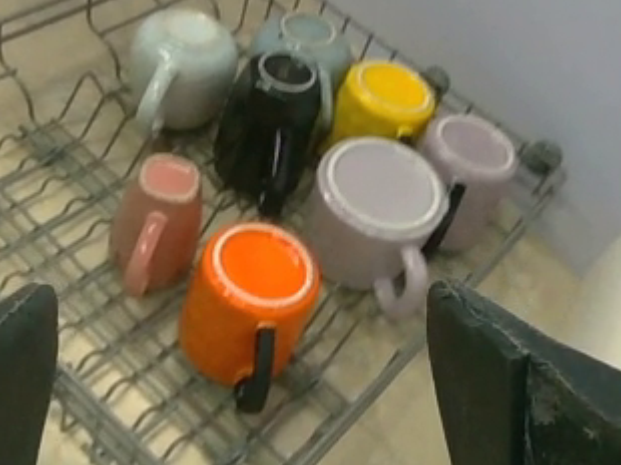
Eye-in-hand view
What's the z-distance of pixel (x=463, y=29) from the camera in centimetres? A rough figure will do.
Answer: roughly 77 centimeters
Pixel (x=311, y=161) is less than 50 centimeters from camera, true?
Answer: nope
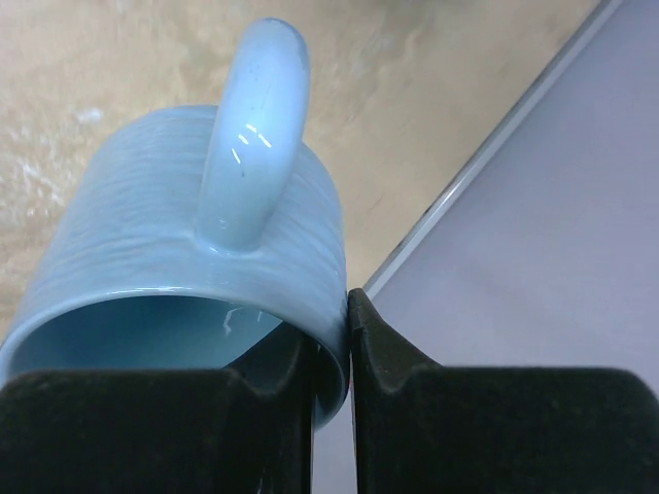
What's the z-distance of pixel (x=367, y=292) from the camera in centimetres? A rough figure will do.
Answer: roughly 38 centimeters
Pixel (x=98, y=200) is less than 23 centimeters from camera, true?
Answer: yep
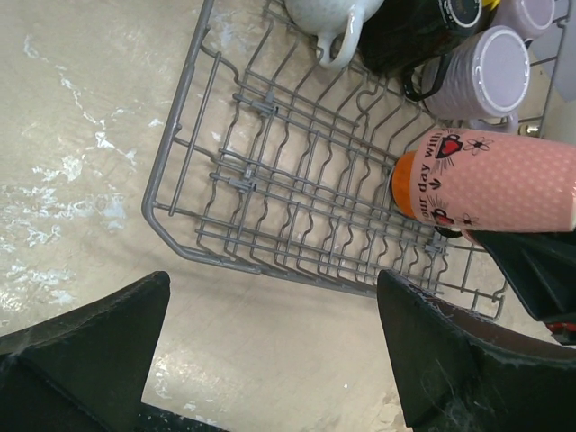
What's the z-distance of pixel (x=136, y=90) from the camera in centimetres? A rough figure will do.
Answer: roughly 32 centimeters
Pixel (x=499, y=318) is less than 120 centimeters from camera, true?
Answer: yep
